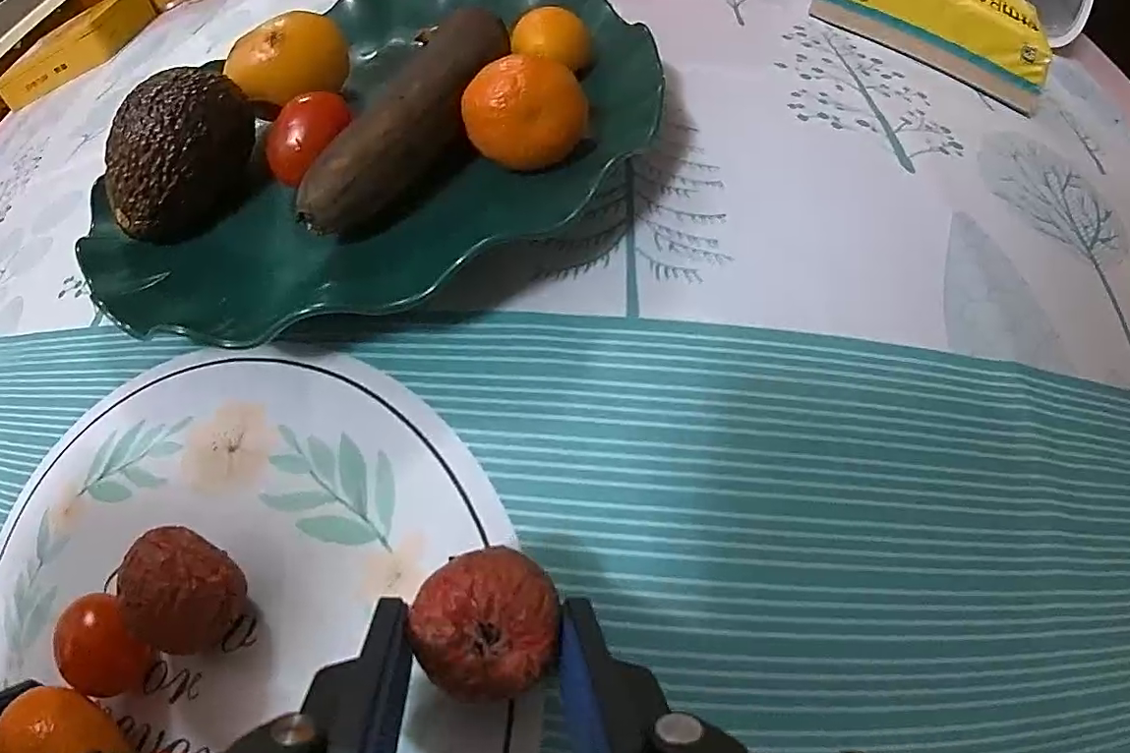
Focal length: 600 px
> If pixel size alone were used to judge real size, would that method overestimate or underestimate the avocado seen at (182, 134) relative to the wrinkled red fruit seen at (482, 617)?
A: underestimate
B: overestimate
A
> Would pushing the wrinkled red fruit seen at (482, 617) to the right, as seen from the camera, move it toward the avocado?
A: no
B: yes
A
> If someone at the camera is told to take the leftmost of the two, which do they pick, the wrinkled red fruit seen at (482, 617) or the avocado?
A: the wrinkled red fruit
B: the avocado
B
